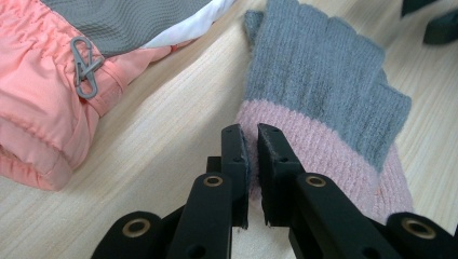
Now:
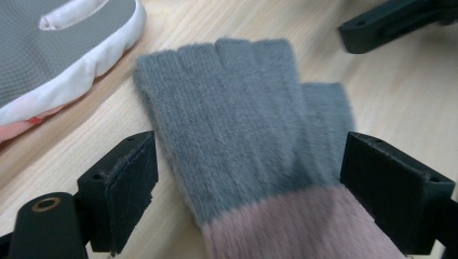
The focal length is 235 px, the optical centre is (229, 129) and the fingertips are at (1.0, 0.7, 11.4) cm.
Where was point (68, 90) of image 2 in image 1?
[198, 27]
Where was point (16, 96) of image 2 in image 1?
[170, 25]
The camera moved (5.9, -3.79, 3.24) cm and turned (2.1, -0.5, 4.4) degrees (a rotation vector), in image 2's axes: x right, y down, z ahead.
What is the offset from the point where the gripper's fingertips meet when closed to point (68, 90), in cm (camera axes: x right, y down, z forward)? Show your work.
Same point in image 1: (198, 27)
Lens distortion: small
Without the rotation = (198, 27) rotated by (-2.1, 0.5, -4.4) degrees = (193, 40)
Parallax in x = 193 - 68 = 125 px
Pixels from centre = 193 - 229 = -36 px
Depth = (focal length · move right - pixels from centre · move ahead) / parallax = (235 · 5.9 - (-36) · 3.24) / 125 = (1386.5 - (-116.64)) / 125 = 1503.14 / 125 = 12.0 cm
Right of the camera = (x - centre x) · depth / focal length = (68 - 229) · 12.0 / 235 = -8.2 cm
Down from the camera = (y - centre y) · depth / focal length = (90 - 129) · 12.0 / 235 = -2.0 cm
Offset = (right, down, depth) - fingertips = (-8.2, -2.0, 12.0) - (1.0, 0.7, 11.4) = (-9.2, -2.7, 0.6) cm
Would closing now pinch that exact spot? no
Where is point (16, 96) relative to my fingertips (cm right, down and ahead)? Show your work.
Same point in image 1: (170, 25)
Lens distortion: small
Without the rotation = (170, 25) rotated by (-2.1, 0.5, -4.4) degrees = (166, 40)
Parallax in x = 166 - 16 = 150 px
Pixels from centre = 166 - 229 = -63 px
Depth = (focal length · move right - pixels from centre · move ahead) / parallax = (235 · 5.9 - (-63) · 3.24) / 150 = (1386.5 - (-204.12)) / 150 = 1590.62 / 150 = 10.6 cm
Right of the camera = (x - centre x) · depth / focal length = (16 - 229) · 10.6 / 235 = -9.6 cm
Down from the camera = (y - centre y) · depth / focal length = (96 - 129) · 10.6 / 235 = -1.5 cm
Offset = (right, down, depth) - fingertips = (-9.6, -1.5, 10.6) - (1.0, 0.7, 11.4) = (-10.6, -2.2, -0.8) cm
Would closing now pinch that exact spot? no
